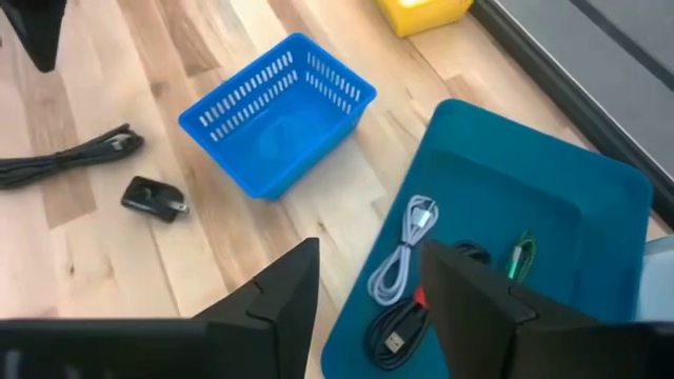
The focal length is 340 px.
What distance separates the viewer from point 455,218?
0.334 metres

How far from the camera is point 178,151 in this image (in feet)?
1.188

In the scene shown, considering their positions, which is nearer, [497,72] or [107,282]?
[107,282]

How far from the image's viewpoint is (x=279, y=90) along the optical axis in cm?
37.9

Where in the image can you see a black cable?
(395, 332)

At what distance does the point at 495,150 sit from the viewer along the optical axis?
1.087ft

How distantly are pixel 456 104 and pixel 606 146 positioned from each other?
184 millimetres

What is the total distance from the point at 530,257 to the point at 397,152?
15.9cm

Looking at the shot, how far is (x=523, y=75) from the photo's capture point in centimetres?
40.3

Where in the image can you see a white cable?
(405, 258)

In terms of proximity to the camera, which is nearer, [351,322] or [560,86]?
[351,322]

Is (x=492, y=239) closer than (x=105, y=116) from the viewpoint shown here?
Yes

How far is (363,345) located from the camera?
288mm

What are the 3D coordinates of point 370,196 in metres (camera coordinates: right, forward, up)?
(0.033, 0.343, -0.005)

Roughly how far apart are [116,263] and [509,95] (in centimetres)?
44.7

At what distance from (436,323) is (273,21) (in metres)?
0.439

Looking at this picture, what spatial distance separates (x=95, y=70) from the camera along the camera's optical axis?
403 millimetres

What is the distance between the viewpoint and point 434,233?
0.328 meters

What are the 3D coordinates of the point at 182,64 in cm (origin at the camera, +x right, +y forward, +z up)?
(-18.5, 40.7, 15.2)
